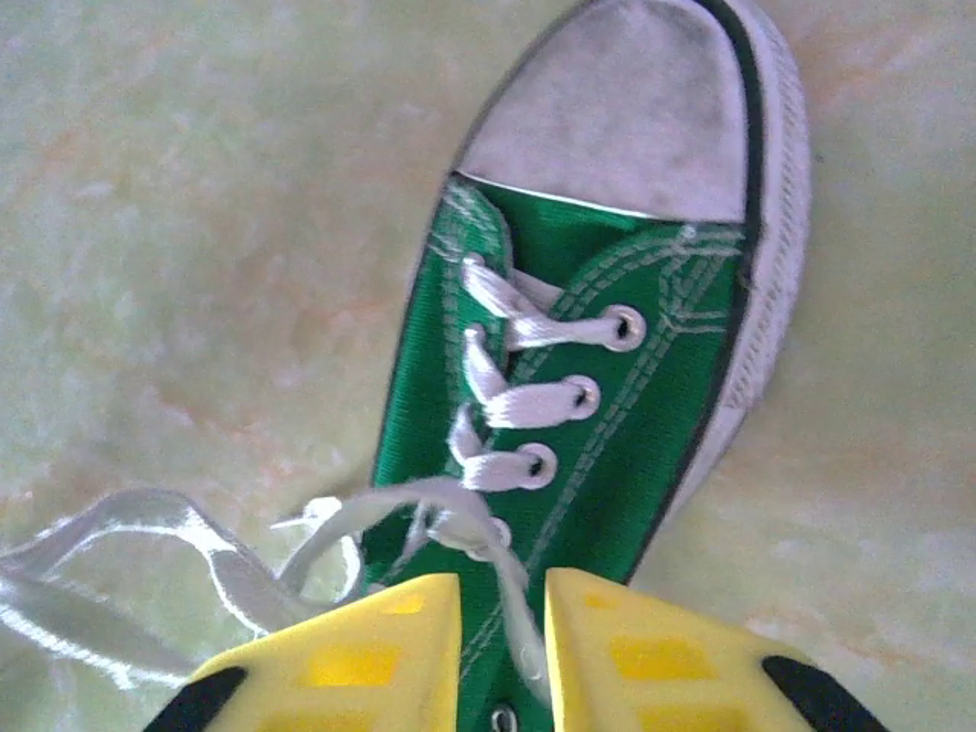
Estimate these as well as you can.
the sneaker located at 607,273 left or right of hand:
Right
end effector to the sneaker located at 607,273 axial:
2 in
